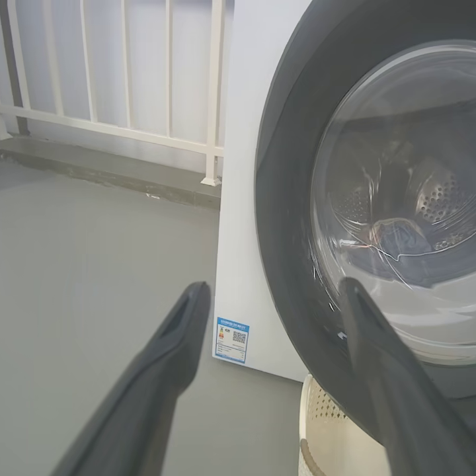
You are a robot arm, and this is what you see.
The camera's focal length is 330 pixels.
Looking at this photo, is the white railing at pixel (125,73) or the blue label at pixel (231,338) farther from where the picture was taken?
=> The white railing, it's more distant.
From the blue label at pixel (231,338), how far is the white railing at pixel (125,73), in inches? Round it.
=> Estimated: 40 inches.
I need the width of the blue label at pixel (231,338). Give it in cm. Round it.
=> Best guess: 7 centimeters.
